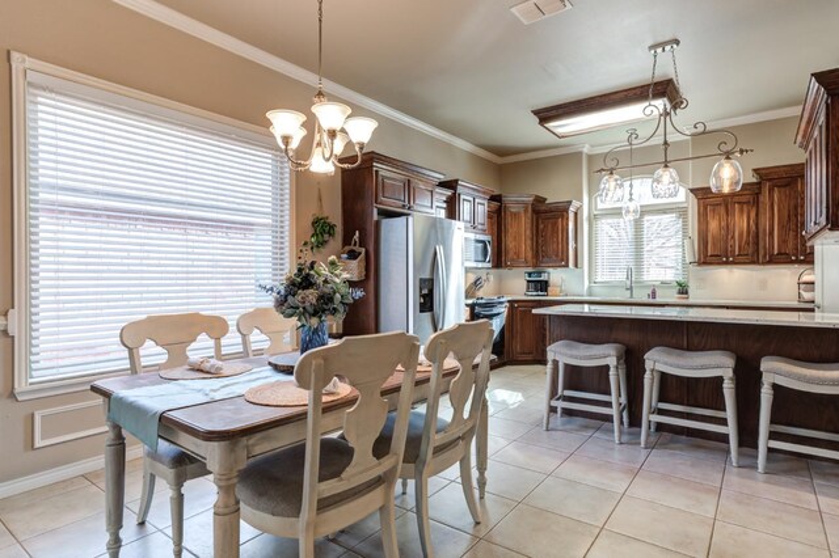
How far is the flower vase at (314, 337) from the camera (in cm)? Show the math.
Endpoints: (303, 324), (303, 354)
Physical span ≈ 14.4 cm
Apparent span = 354 − 324 = 30 px
Focal length ≈ 450 px
Distance from the camera = focal length × physical span / apparent span = 450 × 14.4 / 30 = 216.0 cm
